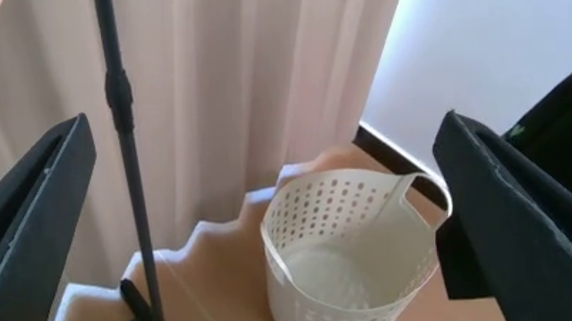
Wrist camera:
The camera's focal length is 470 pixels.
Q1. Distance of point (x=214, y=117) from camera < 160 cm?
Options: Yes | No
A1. Yes

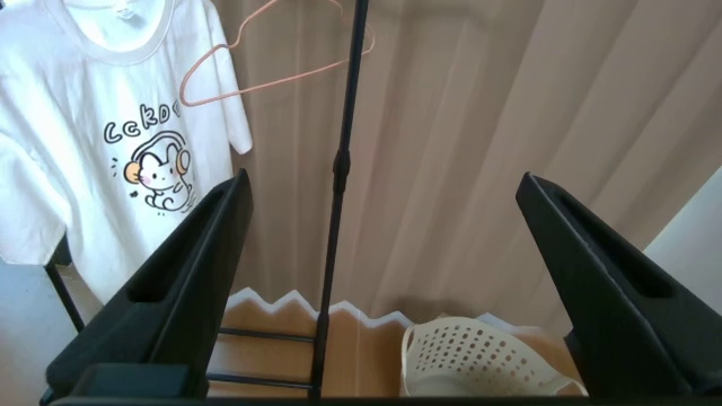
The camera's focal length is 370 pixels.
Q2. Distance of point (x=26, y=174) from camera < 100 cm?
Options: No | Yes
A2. Yes

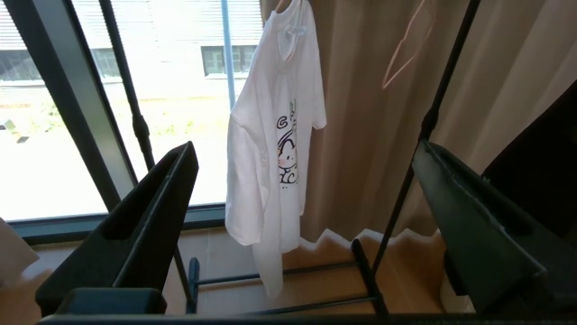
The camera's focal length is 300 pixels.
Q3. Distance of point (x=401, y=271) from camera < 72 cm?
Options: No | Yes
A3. No

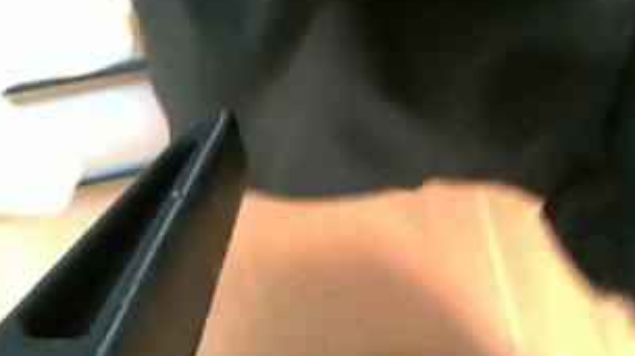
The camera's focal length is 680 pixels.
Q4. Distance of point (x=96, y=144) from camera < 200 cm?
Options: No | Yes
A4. Yes

